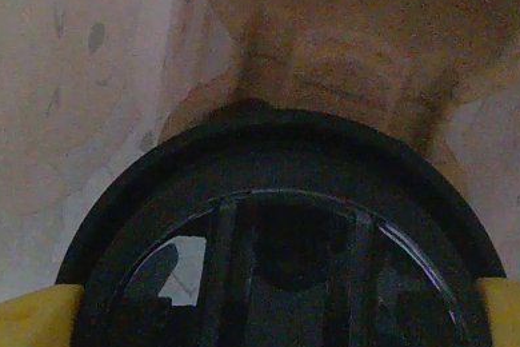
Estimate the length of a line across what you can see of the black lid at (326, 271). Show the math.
True size ≈ 6.1 cm
Opposite edges: (88, 271), (470, 271)
Size in the image = 470 − 88 = 382 px
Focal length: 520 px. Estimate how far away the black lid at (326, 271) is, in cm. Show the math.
Depth = focal length × true size ÷ size in the image = 520 × 6.1 ÷ 382 = 8.3 cm
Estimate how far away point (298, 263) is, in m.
0.081
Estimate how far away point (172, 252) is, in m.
0.082
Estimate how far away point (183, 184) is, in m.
0.084
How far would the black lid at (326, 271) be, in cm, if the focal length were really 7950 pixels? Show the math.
Depth = focal length × true size ÷ size in the image = 7950 × 6.1 ÷ 382 = 127.0 cm
